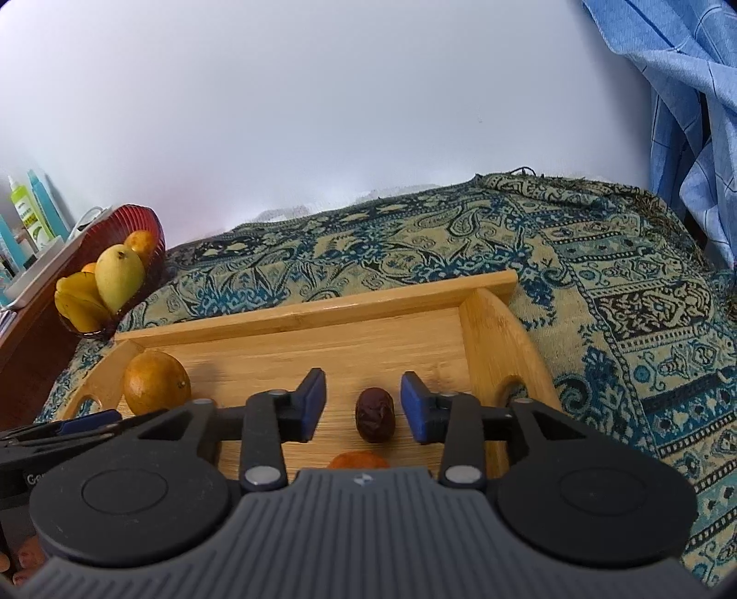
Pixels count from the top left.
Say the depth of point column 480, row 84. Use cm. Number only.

39.3

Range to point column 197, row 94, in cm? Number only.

42.8

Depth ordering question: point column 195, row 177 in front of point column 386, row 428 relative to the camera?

no

